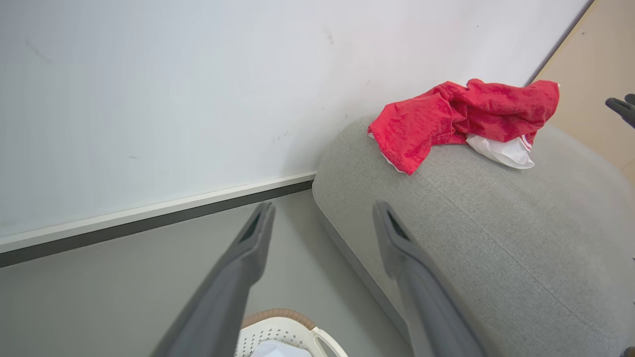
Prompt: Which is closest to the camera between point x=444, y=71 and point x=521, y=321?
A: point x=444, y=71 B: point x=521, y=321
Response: B: point x=521, y=321

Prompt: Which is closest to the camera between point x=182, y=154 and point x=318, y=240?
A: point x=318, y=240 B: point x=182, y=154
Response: B: point x=182, y=154

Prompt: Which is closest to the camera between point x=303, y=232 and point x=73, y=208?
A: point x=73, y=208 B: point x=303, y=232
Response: A: point x=73, y=208

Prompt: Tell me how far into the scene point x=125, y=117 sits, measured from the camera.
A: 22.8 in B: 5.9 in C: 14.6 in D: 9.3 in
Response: C: 14.6 in

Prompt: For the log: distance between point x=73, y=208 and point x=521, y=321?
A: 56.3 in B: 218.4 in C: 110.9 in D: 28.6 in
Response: D: 28.6 in

